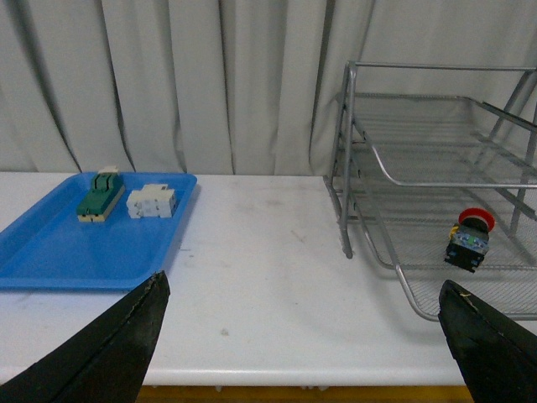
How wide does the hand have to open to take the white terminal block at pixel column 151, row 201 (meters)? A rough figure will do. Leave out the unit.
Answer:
0.09
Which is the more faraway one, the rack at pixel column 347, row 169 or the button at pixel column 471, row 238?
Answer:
rack
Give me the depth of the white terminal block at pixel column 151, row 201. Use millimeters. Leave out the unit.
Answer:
600
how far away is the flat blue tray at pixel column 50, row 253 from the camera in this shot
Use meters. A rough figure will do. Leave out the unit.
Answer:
0.53
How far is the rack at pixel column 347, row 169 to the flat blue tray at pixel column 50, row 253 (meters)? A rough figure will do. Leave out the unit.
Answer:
0.49
